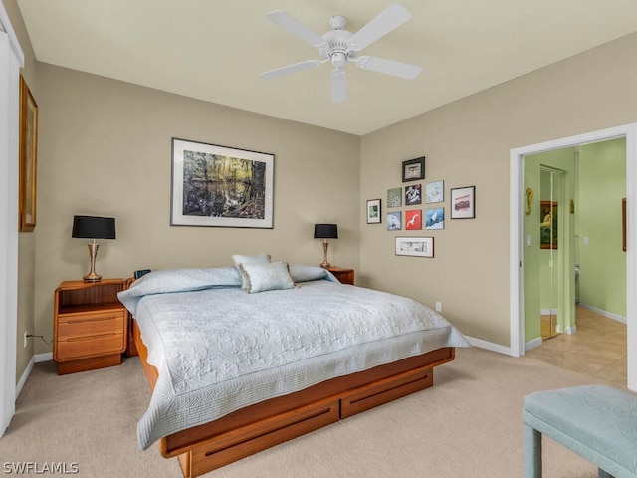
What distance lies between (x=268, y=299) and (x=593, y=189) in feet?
18.5

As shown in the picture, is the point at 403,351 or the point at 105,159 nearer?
the point at 403,351

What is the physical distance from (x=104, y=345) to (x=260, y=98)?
291 centimetres

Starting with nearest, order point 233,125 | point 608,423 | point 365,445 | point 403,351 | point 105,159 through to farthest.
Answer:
point 608,423
point 365,445
point 403,351
point 105,159
point 233,125

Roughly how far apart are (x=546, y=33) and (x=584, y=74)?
611 millimetres

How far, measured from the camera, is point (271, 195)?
4332mm

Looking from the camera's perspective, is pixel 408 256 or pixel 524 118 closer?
pixel 524 118

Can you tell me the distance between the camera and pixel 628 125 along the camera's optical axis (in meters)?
2.60

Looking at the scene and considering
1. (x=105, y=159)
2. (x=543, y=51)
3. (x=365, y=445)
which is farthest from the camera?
(x=105, y=159)

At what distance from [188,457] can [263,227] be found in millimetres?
2925

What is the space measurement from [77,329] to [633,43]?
16.3 ft

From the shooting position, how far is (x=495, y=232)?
11.4 feet

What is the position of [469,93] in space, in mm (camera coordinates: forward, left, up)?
(3662, -1648, 1594)

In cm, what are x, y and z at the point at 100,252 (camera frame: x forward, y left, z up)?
(331, 216, -13)

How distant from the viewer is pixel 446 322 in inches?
103

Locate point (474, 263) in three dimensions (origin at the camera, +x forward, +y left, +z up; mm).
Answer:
(3670, -1706, -267)

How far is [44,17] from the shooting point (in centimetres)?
245

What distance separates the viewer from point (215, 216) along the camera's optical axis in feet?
12.9

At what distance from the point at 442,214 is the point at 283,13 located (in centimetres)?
285

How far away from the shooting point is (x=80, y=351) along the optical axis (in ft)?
9.11

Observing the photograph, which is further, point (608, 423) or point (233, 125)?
point (233, 125)

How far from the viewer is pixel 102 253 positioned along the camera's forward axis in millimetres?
3322

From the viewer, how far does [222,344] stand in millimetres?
1723
